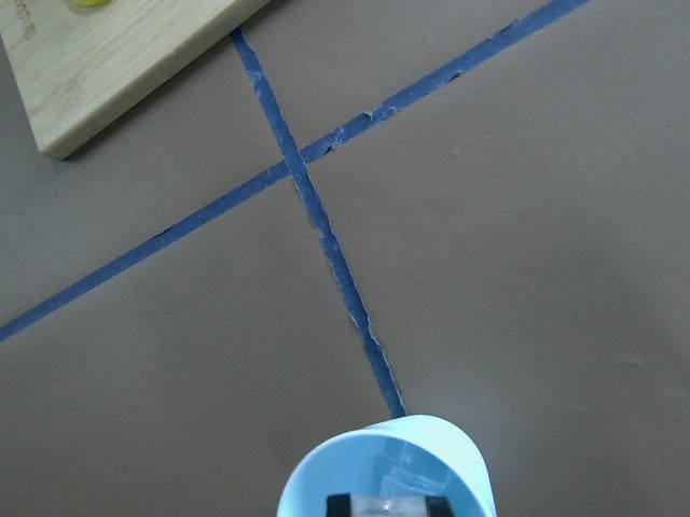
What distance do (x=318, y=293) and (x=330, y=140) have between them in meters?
0.085

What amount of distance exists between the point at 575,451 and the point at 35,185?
37.3cm

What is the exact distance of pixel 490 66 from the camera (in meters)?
0.253

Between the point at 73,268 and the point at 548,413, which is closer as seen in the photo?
the point at 548,413

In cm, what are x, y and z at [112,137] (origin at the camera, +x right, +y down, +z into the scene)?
(-15.5, -8.0, 33.2)

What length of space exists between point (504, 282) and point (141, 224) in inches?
8.73

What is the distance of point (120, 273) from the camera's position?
318mm

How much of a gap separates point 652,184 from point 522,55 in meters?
0.088

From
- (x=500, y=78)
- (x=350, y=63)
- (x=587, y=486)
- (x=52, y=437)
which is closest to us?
(x=587, y=486)

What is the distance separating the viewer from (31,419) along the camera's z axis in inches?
13.03

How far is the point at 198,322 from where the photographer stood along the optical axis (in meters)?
0.295

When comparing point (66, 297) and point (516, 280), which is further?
point (66, 297)

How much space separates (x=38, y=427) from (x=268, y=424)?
0.172 meters

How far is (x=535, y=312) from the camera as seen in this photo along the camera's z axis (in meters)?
0.234

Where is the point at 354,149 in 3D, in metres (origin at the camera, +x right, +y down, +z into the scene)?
(0.004, -0.059, 0.273)

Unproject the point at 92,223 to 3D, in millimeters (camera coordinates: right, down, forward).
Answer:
(-168, -22, 330)

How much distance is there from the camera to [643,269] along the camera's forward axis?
0.221 metres

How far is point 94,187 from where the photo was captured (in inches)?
13.09

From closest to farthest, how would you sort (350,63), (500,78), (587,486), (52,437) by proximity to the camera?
(587,486) → (500,78) → (350,63) → (52,437)

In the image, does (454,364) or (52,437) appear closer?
(454,364)

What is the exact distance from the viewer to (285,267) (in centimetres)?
28.0

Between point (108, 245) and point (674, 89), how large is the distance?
0.326 metres

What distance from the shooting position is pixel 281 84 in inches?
11.50
